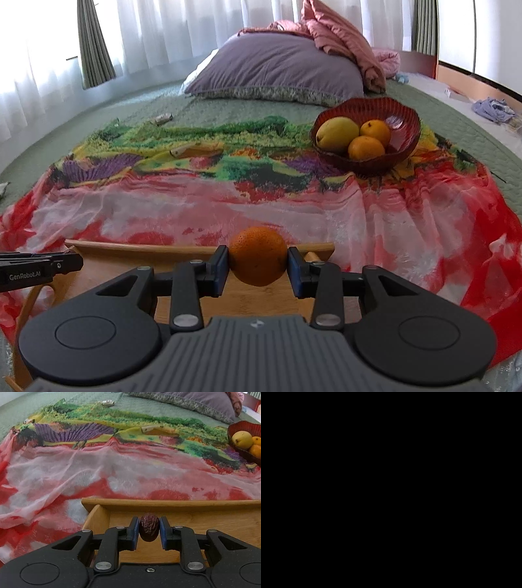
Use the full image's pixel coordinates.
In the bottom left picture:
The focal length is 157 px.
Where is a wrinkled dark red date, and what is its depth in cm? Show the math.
Location: (149, 526)
Opposite edges: (149, 512), (149, 542)
Size in pixels = 542 - 512 = 30 px
True size ≈ 2.6 cm
Distance = focal length · true size / size in pixels = 157 · 2.6 / 30 = 13.6 cm
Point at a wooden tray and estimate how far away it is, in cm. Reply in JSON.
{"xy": [172, 504], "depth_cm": 23.2}
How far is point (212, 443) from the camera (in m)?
0.445
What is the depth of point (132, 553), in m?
0.186
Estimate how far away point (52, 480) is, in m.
0.251
